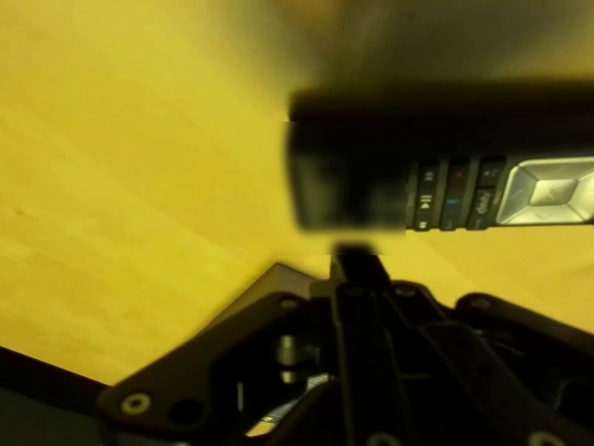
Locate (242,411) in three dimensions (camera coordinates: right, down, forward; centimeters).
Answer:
(-1.3, 4.4, 10.4)

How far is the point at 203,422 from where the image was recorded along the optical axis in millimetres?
85

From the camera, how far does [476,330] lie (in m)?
0.116

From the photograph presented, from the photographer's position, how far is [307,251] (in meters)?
0.238

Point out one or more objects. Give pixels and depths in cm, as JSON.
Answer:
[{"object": "remote", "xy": [486, 192], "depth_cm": 16.3}]

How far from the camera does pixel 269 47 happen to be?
155 millimetres

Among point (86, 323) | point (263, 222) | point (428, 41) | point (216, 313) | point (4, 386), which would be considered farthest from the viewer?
point (4, 386)

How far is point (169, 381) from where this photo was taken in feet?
0.293

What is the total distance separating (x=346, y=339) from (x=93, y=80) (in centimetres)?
13.7

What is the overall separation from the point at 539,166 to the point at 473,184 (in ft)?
0.068

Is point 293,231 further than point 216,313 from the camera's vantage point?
No

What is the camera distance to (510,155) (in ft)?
0.508

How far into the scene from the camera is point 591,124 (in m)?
0.153

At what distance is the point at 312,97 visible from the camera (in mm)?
169

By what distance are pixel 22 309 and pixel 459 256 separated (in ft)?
0.956

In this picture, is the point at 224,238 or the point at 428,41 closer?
the point at 428,41

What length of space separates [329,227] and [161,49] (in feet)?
0.302

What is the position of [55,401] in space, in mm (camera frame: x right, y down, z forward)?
(-1089, 805, 1980)
